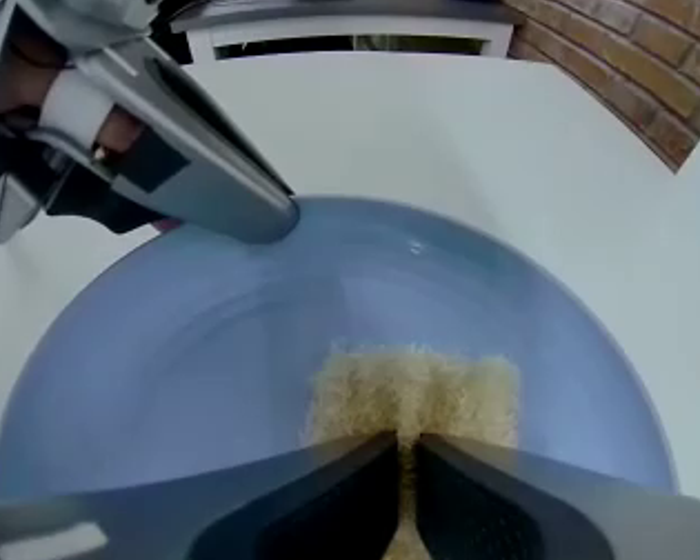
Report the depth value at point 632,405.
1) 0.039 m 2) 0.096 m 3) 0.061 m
2)
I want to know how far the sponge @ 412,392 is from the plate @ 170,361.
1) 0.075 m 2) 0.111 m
2)
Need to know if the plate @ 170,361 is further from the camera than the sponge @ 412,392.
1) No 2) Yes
2)
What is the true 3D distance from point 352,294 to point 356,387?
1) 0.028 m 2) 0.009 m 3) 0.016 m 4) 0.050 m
4)
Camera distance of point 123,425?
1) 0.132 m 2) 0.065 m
1)
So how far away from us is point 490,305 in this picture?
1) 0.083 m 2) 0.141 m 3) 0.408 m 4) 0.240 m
2)
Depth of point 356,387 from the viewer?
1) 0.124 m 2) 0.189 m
1)
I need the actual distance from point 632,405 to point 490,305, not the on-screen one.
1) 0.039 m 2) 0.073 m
2)
